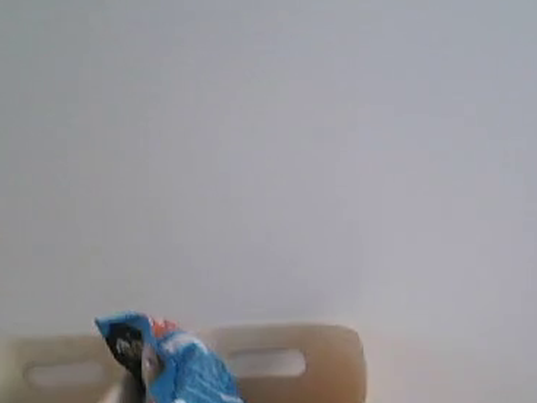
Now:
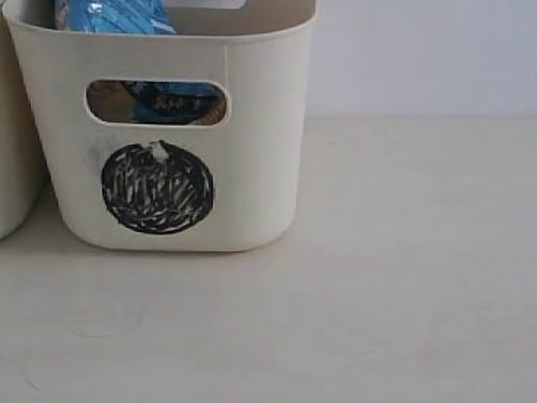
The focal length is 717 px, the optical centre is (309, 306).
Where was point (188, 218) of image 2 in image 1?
out of view
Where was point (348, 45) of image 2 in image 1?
[395, 400]
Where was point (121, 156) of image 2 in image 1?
out of view
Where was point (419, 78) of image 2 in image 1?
out of view
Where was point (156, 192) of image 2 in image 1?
out of view
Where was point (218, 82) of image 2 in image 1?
out of view
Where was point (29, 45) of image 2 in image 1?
out of view
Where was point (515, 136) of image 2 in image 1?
out of view
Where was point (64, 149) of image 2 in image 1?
out of view
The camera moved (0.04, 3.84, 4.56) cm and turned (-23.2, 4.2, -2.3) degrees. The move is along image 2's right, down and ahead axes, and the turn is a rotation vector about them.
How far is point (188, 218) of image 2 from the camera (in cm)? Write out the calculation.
Match in image 1: out of view, so can't triangulate
Depth ~ 44.9 cm
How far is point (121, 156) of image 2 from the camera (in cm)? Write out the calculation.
Match in image 1: out of view, so can't triangulate
Depth ~ 42.2 cm
